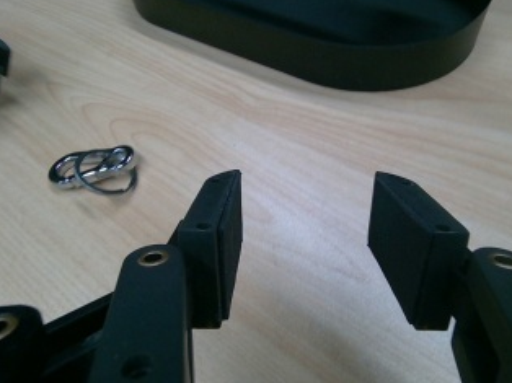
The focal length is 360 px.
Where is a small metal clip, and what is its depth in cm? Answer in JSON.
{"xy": [114, 160], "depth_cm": 18.4}
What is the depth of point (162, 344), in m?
0.049
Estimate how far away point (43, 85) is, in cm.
24.8
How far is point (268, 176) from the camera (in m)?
0.180
